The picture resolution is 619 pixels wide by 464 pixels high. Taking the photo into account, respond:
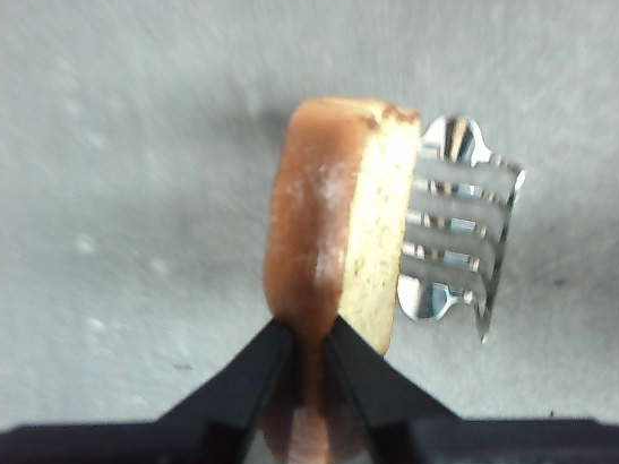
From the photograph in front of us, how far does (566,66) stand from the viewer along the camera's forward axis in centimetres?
25.3

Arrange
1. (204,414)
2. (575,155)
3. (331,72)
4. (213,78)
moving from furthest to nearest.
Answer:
(213,78) → (331,72) → (575,155) → (204,414)

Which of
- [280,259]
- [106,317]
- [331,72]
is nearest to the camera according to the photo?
[280,259]

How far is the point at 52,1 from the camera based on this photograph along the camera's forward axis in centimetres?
37.6

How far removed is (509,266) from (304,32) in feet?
0.585

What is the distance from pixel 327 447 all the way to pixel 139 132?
30.4 cm

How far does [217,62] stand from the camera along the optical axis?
0.331m

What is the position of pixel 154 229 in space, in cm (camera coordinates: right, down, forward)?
(-11.4, -0.2, 37.8)

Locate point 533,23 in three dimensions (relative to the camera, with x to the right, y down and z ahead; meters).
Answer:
(0.111, -0.104, 0.254)

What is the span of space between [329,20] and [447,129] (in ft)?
0.306

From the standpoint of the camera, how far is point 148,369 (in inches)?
16.07

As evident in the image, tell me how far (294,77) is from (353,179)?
0.721ft

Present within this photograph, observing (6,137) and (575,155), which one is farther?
(6,137)

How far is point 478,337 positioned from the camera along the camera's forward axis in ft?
0.970

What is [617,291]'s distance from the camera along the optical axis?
0.263 metres

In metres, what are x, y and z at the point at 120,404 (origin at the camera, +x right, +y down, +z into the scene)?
(-0.156, 0.142, 0.430)

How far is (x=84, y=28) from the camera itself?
369 mm

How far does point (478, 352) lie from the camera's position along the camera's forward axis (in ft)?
0.975

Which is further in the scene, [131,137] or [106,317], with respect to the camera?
[106,317]

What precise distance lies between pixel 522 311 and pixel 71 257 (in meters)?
0.338

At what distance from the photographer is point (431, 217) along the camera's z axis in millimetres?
291

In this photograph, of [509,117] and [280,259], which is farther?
[509,117]

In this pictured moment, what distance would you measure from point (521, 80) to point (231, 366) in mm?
229
